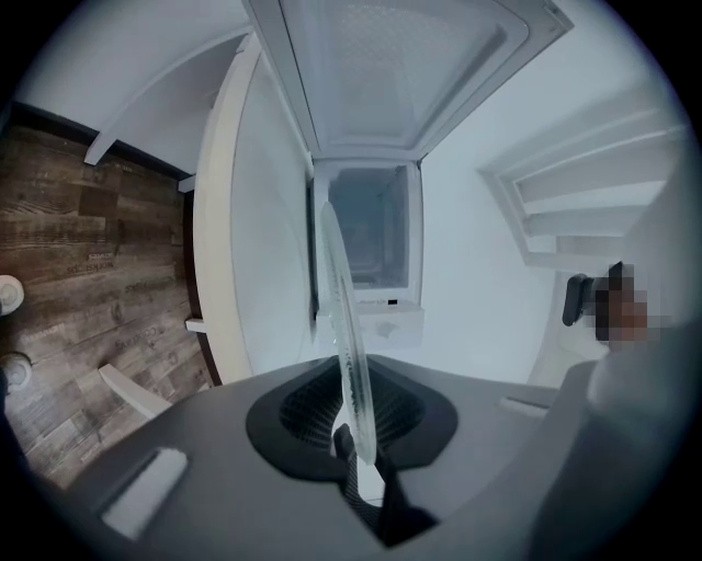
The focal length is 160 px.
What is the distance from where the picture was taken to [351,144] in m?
0.264

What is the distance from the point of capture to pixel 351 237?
1.991ft

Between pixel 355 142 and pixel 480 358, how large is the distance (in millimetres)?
1277

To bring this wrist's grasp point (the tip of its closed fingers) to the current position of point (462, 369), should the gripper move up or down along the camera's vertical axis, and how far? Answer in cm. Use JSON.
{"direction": "down", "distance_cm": 51.8}

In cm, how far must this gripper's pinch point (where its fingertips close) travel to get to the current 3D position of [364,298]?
26.0

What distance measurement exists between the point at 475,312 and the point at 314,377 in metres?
1.026

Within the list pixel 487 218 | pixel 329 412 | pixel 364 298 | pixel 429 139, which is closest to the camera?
pixel 329 412

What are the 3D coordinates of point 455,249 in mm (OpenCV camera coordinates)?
(531, -144, 740)

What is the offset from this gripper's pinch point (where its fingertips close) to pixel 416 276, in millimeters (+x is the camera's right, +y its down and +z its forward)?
(145, -57, 253)

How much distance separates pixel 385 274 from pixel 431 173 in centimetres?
58.6

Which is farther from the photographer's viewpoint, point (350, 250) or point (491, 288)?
point (491, 288)

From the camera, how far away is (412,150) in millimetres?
269

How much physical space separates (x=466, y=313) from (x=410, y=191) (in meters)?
0.782

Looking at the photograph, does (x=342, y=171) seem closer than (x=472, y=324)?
Yes

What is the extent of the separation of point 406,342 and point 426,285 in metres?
0.475

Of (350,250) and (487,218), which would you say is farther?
(487,218)

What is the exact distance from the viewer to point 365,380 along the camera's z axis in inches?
3.66

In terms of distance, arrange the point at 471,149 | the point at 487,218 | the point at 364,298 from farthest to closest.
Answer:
the point at 487,218
the point at 471,149
the point at 364,298

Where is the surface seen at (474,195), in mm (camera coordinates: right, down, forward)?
(673, -445, 714)

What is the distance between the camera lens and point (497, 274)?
0.775 metres

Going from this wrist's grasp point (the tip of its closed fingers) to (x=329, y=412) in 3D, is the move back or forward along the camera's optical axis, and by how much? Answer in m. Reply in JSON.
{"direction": "back", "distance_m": 0.020}

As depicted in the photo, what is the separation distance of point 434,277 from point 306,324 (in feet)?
2.175

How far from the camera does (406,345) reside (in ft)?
1.167

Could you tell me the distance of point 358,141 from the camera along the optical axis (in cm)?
25.9

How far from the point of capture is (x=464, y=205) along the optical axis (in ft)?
2.356

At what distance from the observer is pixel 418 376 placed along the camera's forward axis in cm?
7.4

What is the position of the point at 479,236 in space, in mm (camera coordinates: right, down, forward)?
(699, -225, 741)
